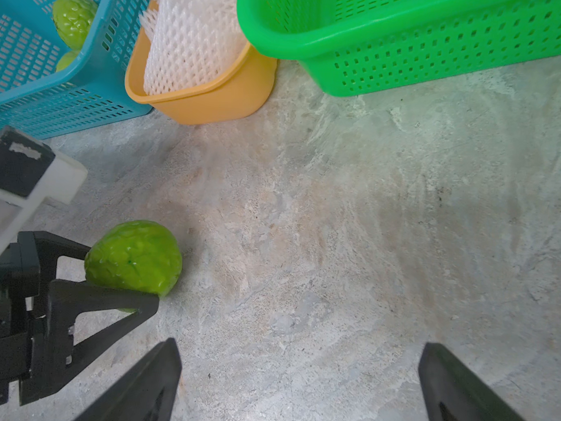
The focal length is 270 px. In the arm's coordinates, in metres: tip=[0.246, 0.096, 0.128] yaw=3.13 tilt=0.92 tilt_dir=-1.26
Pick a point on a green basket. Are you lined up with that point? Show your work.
Green basket: pixel (384, 12)
Going straight down, the gripper lands at: (362, 337)
Offset right in the picture ≈ 0.044 m
Offset up in the picture ≈ 0.160 m
Picture right, in the arm's axes = (cos(yaw), sin(yaw)) = (cos(3.13), sin(3.13)) = (-1.000, 0.012)
Picture up, in the arm's axes = (-sin(yaw), cos(yaw)) = (-0.012, -1.000)
Move = offset right * picture right + offset up * picture up = 0.044 * (-1.000, 0.012) + 0.160 * (-0.012, -1.000) = (-0.046, -0.159) m
Target = tip + move = (0.246, 0.096) + (-0.046, -0.159) = (0.200, -0.063) m
Distance to move = sqrt((-0.046)^2 + (-0.159)^2) = 0.166 m
Lined up (within 0.02 m)? 0.166 >= 0.02, so no
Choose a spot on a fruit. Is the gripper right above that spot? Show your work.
Fruit: pixel (134, 260)
Going straight down, the gripper lands at: (362, 337)
Offset right in the picture ≈ -0.180 m
Offset up in the picture ≈ 0.053 m
Picture right, in the arm's axes = (cos(yaw), sin(yaw)) = (cos(3.13), sin(3.13)) = (-1.000, 0.012)
Picture up, in the arm's axes = (-sin(yaw), cos(yaw)) = (-0.012, -1.000)
Move = offset right * picture right + offset up * picture up = -0.180 * (-1.000, 0.012) + 0.053 * (-0.012, -1.000) = (0.179, -0.055) m
Target = tip + move = (0.246, 0.096) + (0.179, -0.055) = (0.425, 0.041) m
Distance to move = sqrt(0.179^2 + (-0.055)^2) = 0.187 m
Lined up (within 0.02 m)? 0.187 >= 0.02, so no
